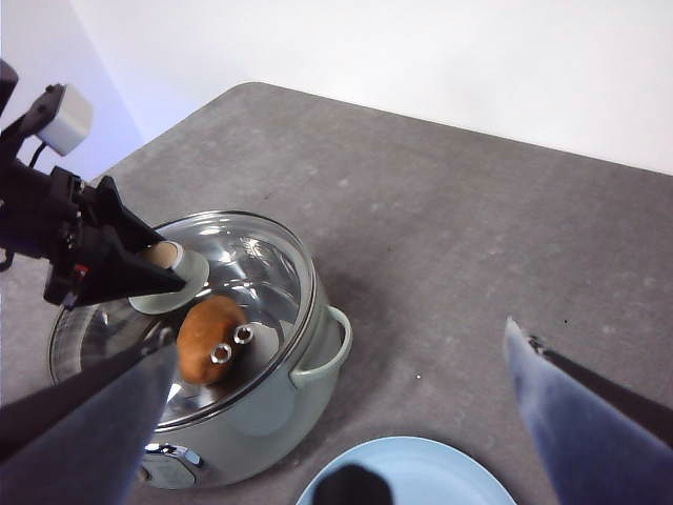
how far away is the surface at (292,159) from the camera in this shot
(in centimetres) 80.1 centimetres
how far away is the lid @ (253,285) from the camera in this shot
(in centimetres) 52.3 centimetres
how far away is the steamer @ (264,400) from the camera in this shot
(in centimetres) 37.2 centimetres
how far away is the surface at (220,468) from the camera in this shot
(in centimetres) 39.3 centimetres
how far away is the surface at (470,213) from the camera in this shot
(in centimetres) 64.2 centimetres
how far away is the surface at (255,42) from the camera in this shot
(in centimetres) 95.2 centimetres
